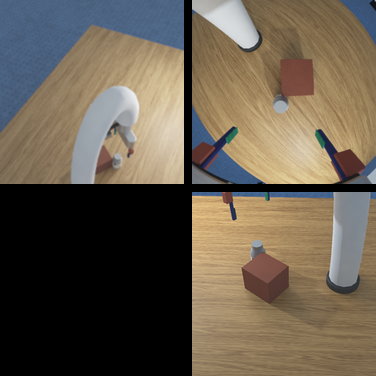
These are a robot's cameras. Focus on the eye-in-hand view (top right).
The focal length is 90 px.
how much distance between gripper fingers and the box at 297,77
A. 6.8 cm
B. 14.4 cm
B
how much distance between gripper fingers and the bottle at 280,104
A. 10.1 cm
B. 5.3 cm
A
